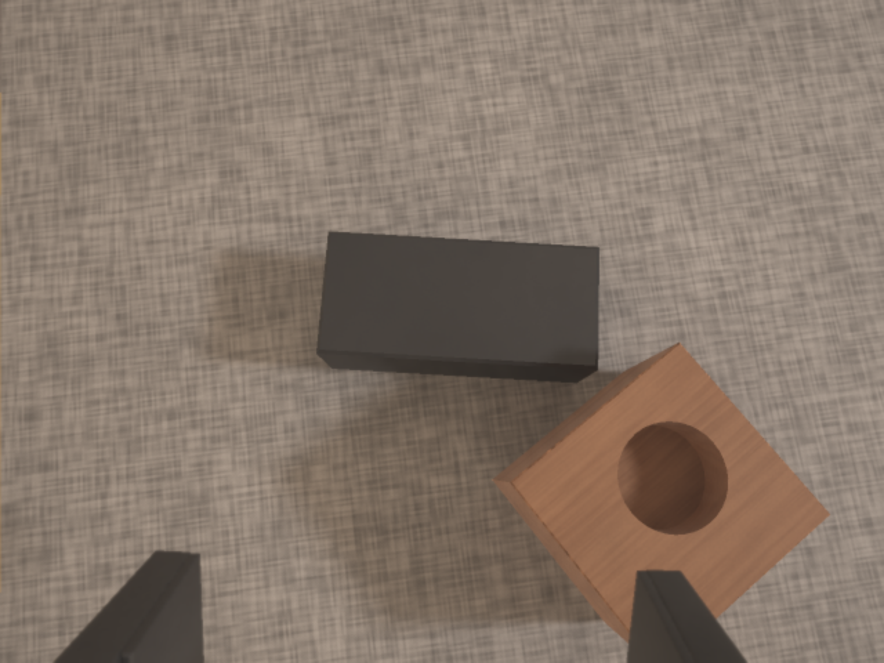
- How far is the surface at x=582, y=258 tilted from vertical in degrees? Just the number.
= 90
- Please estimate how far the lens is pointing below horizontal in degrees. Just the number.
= 78
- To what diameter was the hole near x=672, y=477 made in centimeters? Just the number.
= 3
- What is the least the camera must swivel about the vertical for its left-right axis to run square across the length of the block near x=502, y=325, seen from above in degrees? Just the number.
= 89
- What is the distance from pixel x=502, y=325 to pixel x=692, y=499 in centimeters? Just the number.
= 8
